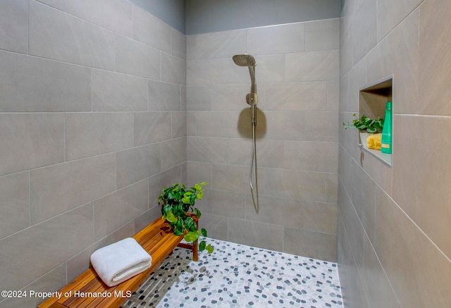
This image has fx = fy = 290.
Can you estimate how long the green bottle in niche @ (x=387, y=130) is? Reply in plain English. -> A ruler laid along the green bottle in niche @ (x=387, y=130) would read about 0.19 metres.
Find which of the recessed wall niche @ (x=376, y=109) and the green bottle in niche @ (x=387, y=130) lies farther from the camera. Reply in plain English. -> For the recessed wall niche @ (x=376, y=109) versus the green bottle in niche @ (x=387, y=130), the deeper object is the recessed wall niche.
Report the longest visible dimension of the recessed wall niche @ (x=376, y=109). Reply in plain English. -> Along its longest axis, the recessed wall niche @ (x=376, y=109) measures 0.36 metres.
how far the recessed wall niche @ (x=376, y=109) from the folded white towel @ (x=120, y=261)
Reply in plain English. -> From the recessed wall niche @ (x=376, y=109) to the folded white towel @ (x=120, y=261) it is 1.49 metres.
